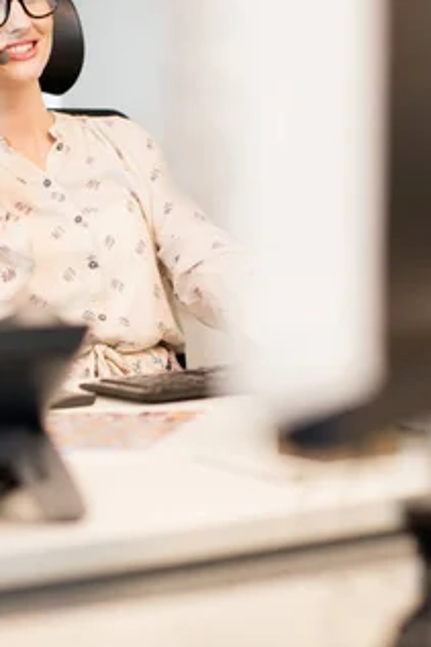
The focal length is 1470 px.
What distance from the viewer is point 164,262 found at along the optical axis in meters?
2.18

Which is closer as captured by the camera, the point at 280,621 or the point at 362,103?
the point at 362,103

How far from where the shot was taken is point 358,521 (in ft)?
3.16

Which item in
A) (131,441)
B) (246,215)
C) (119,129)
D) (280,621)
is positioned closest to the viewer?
(246,215)

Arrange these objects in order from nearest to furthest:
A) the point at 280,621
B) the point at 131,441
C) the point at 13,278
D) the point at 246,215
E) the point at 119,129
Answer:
the point at 246,215 < the point at 280,621 < the point at 131,441 < the point at 13,278 < the point at 119,129

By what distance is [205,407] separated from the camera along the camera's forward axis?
1.43 m

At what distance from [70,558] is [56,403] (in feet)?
1.98

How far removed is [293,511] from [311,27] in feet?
1.70

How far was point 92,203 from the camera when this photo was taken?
6.92ft

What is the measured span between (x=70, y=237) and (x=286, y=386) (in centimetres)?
158

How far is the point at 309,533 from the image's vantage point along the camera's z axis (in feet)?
3.12

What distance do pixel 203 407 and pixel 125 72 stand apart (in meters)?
2.85

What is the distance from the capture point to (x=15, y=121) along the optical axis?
2119 mm

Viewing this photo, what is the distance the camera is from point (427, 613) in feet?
2.33

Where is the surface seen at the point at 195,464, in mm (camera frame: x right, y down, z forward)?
(-16, 110, 1140)

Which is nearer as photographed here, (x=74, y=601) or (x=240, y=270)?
(x=240, y=270)

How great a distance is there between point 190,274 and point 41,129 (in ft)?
1.01

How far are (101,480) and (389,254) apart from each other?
22.8 inches

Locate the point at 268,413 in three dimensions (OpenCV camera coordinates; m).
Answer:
(0.02, 0.03, 0.51)

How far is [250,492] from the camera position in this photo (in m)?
1.02

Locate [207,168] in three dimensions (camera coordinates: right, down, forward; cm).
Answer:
(0, -5, 47)

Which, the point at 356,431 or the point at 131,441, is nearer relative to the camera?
the point at 356,431

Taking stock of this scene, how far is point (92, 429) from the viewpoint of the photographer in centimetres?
131
